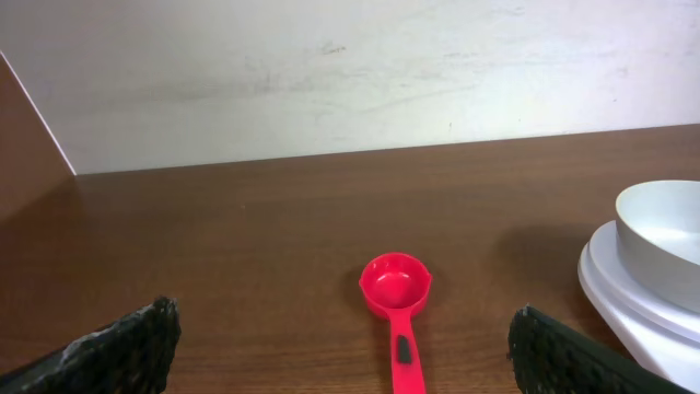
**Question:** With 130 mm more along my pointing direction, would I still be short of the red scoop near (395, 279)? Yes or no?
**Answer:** yes

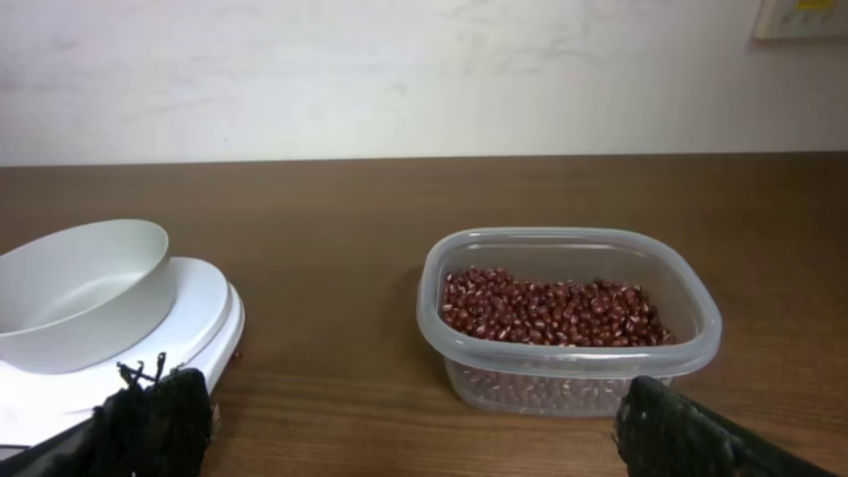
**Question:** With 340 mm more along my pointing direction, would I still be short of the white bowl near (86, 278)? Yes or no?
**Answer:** no

